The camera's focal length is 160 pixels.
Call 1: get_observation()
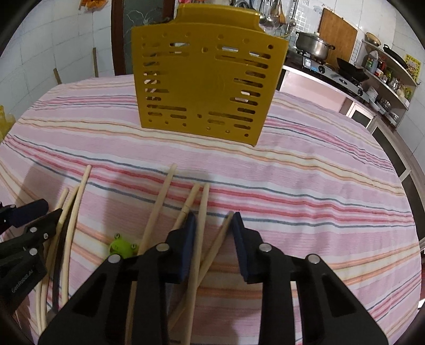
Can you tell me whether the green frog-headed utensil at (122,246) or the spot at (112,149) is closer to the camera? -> the green frog-headed utensil at (122,246)
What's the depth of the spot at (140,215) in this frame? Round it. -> 12cm
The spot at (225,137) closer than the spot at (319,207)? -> no
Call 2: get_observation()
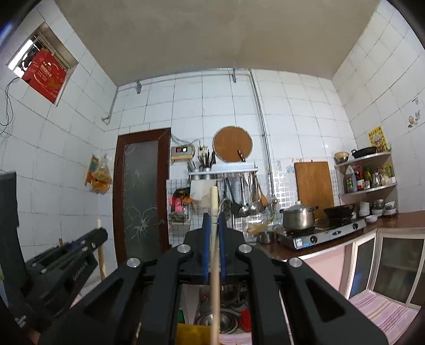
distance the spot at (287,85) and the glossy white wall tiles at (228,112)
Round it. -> 90cm
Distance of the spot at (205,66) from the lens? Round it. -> 169cm
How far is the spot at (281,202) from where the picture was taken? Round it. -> 138cm
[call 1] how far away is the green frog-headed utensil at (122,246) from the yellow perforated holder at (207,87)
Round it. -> 16cm
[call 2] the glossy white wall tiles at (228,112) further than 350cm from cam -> no
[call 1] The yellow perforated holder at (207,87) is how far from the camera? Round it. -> 15cm
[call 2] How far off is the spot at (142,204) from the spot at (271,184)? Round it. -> 123cm
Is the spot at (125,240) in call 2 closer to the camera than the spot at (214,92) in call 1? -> no
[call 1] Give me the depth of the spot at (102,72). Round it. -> 118cm
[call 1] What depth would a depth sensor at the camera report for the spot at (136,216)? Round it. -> 12cm
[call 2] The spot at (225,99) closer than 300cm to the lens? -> yes
